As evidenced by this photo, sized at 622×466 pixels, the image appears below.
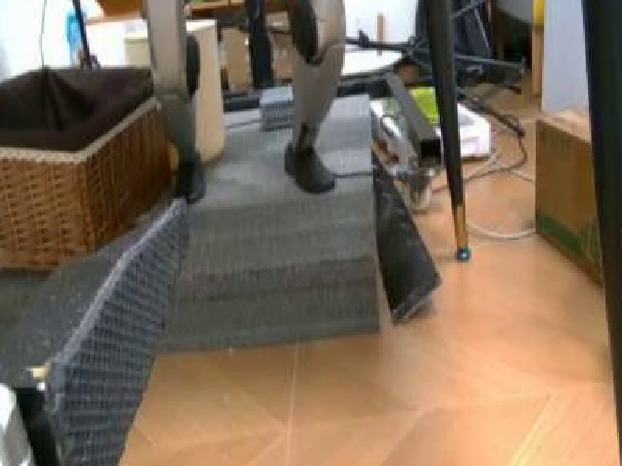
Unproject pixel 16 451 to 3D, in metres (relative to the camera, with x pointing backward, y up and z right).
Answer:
(-0.074, -0.023, -0.041)

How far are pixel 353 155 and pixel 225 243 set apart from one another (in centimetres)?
41.6

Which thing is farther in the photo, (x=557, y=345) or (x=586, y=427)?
(x=557, y=345)

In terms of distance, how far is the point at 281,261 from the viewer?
918 millimetres

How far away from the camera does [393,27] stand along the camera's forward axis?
2.18 m

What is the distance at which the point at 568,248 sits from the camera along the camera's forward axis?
977 mm

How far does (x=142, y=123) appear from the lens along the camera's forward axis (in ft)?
3.76

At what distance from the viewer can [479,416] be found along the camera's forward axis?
28.10 inches

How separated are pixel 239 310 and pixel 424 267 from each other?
0.34m

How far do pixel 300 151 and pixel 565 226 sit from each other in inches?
23.22

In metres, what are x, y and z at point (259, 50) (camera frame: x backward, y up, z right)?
(-1.770, 0.479, -0.175)

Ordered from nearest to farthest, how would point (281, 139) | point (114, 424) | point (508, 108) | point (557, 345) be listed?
1. point (114, 424)
2. point (557, 345)
3. point (281, 139)
4. point (508, 108)

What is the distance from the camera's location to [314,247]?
931 millimetres

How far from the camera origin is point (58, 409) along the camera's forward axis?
0.252 ft

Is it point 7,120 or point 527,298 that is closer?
point 527,298

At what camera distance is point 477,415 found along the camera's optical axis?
71.4cm

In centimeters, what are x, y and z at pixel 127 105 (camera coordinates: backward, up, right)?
(-106.3, 19.8, -37.4)

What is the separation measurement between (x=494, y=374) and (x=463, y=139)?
0.76 meters

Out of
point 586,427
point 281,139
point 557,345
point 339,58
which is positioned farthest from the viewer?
point 281,139

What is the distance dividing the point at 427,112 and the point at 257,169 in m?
0.61

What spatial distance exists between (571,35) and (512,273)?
75.6 cm

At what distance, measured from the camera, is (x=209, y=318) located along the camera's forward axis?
0.94m
